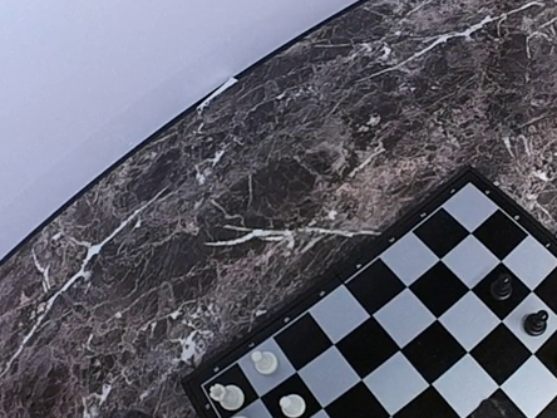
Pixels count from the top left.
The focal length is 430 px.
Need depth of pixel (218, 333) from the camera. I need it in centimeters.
The camera sees pixel (218, 333) at a depth of 32.8 cm.
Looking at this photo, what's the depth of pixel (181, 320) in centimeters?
Pixel (181, 320) lies at roughly 34.4 cm from the camera.
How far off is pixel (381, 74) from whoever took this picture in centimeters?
From the lens, pixel (381, 74) is about 43.1 cm away.
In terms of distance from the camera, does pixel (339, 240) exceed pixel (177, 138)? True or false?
False
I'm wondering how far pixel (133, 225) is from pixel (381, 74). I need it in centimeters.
The distance from pixel (381, 74) to pixel (133, 225) is 29.9 cm.
